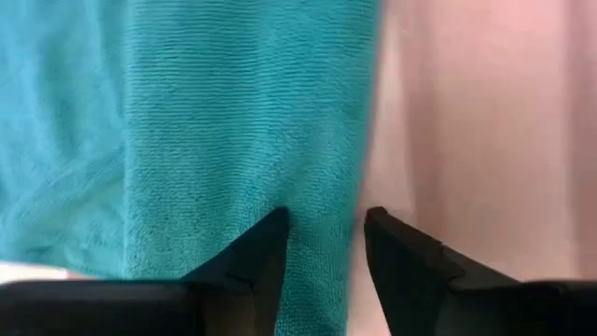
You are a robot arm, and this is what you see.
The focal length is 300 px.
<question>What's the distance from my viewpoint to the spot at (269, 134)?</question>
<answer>10.3 cm.</answer>
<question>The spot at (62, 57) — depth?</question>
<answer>12.6 cm.</answer>
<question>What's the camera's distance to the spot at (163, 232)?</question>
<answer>10.9 cm.</answer>
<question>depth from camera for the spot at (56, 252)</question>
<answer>13.4 cm.</answer>
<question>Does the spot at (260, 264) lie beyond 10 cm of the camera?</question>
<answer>No.</answer>
